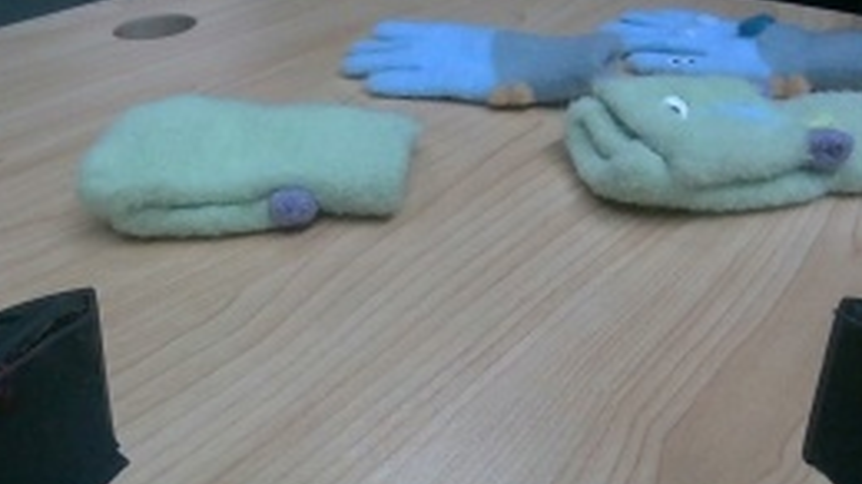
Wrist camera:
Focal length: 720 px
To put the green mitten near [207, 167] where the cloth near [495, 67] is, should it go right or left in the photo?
right
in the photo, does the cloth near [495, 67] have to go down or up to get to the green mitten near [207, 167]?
down
